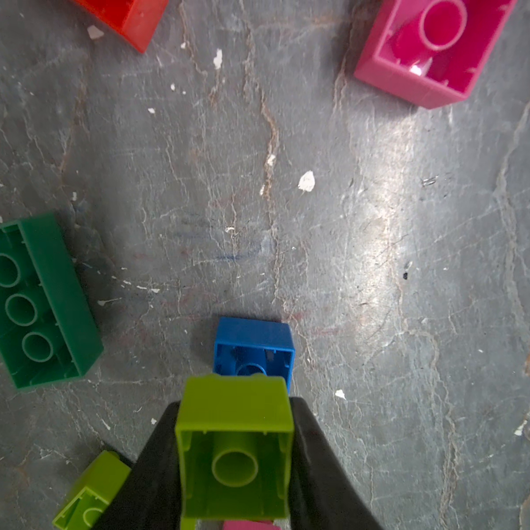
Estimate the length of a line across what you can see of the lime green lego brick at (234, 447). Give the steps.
Physical span ≈ 3.0 cm
Endpoints: (178, 447), (291, 447)
Span in pixels = 291 - 178 = 113 px
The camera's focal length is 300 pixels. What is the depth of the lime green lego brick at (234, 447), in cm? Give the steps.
Distance = focal length * physical span / span in pixels = 300 * 3.0 / 113 = 8.0 cm
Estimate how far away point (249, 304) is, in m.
0.135
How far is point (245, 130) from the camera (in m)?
0.117
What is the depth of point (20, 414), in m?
0.157
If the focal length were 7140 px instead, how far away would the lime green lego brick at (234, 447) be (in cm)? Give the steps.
Distance = focal length * physical span / span in pixels = 7140 * 3.0 / 113 = 189.6 cm
